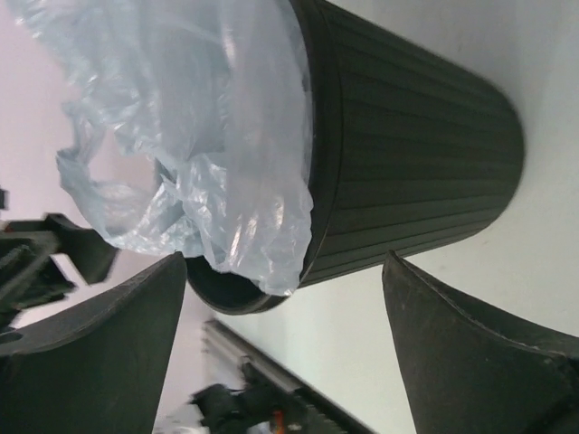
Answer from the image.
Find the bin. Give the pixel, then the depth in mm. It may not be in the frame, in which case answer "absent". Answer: <416, 154>, 239 mm
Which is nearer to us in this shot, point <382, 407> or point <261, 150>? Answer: Point <261, 150> is closest.
